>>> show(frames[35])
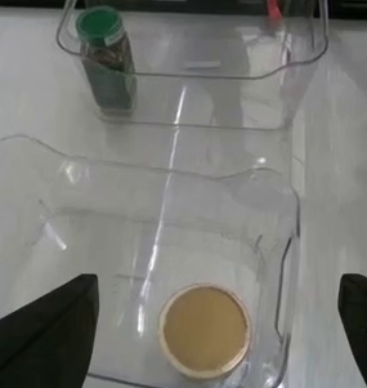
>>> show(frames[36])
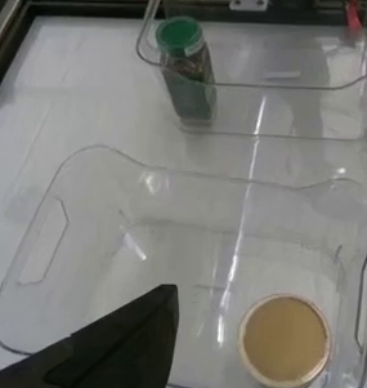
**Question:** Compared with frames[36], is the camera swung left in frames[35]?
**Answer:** No.

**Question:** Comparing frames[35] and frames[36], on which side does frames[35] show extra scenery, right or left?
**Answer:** Right.

